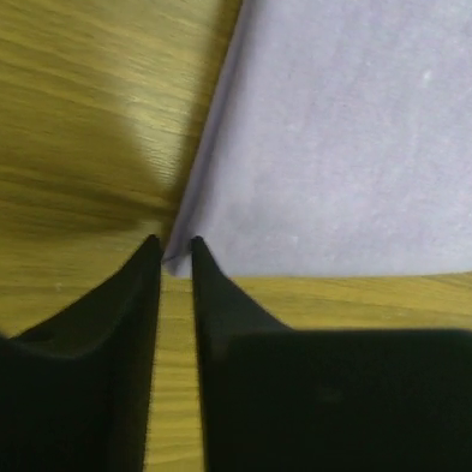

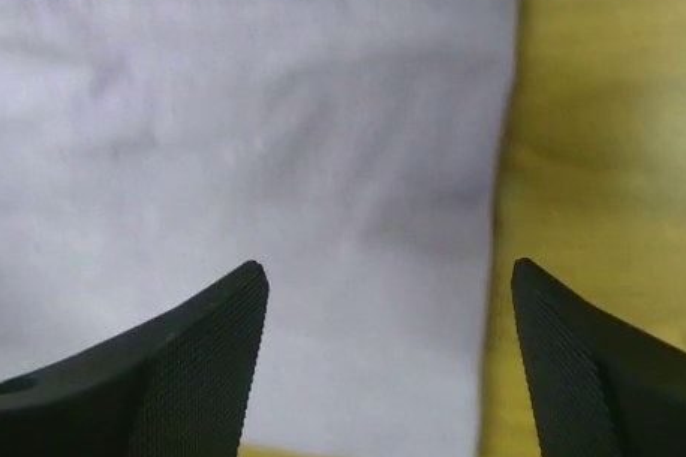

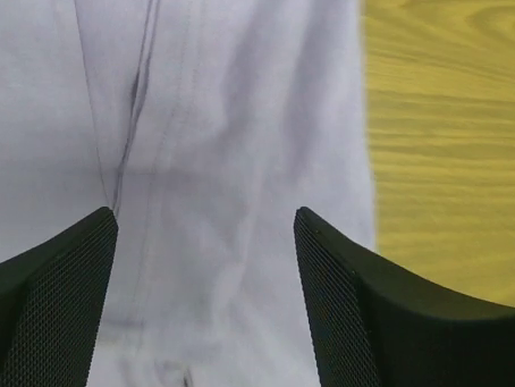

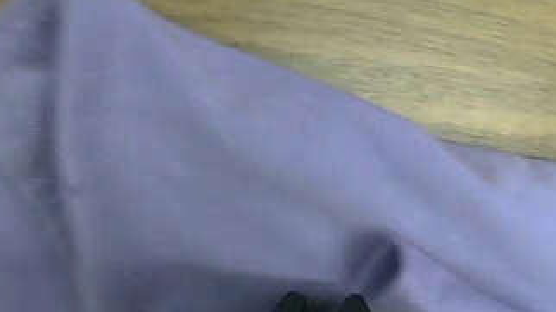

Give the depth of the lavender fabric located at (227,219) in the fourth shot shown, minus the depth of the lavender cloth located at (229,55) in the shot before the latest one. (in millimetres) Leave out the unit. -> -69
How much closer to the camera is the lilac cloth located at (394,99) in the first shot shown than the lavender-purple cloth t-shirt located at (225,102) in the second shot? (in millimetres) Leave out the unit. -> 25
